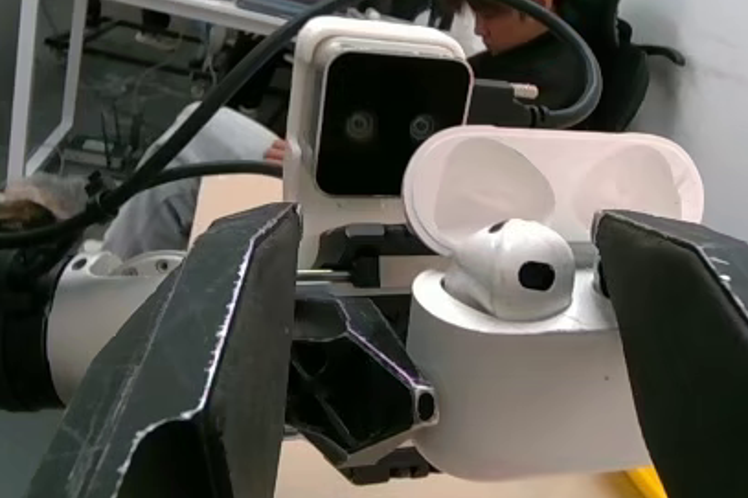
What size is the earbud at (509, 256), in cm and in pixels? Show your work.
True span ≈ 1.6 cm
Edges: (509, 221), (509, 320)
Apparent span = 320 - 221 = 99 px
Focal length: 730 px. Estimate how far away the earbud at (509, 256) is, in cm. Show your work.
Depth = focal length * true span / apparent span = 730 * 1.6 / 99 = 11.8 cm
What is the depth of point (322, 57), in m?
0.19
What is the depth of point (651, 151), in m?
0.12
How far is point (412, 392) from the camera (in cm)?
11.1
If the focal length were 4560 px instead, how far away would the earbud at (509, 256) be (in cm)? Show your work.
Depth = focal length * true span / apparent span = 4560 * 1.6 / 99 = 73.7 cm
